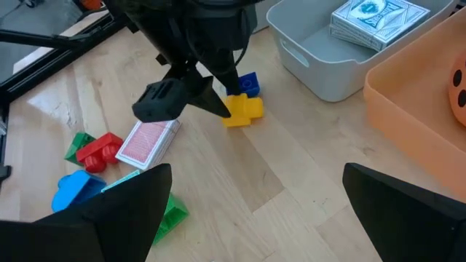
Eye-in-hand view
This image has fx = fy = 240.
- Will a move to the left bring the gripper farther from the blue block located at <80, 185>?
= no
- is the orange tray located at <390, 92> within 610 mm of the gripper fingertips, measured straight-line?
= yes
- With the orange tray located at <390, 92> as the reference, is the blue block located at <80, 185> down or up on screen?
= down
